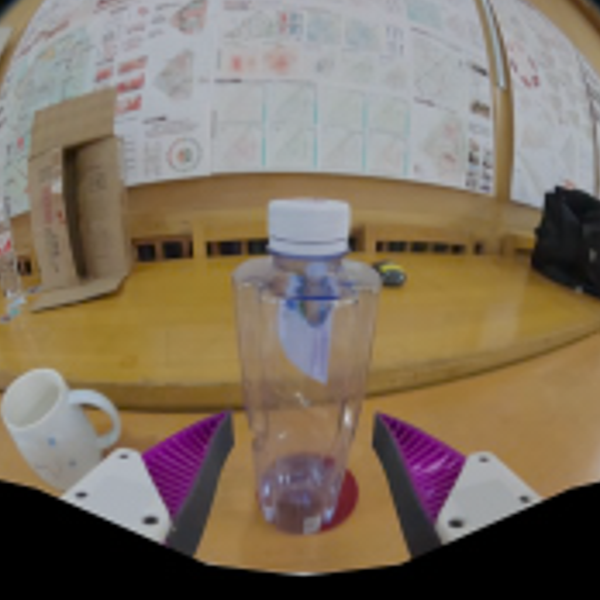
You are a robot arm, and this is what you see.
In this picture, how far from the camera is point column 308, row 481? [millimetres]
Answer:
roughly 144 millimetres
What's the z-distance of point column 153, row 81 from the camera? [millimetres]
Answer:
roughly 511 millimetres
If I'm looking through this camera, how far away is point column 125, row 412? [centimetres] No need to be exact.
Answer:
roughly 29 centimetres
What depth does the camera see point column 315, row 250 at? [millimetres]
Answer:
roughly 107 millimetres
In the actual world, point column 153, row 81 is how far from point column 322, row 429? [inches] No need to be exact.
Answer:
roughly 31 inches
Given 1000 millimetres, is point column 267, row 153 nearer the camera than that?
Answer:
yep
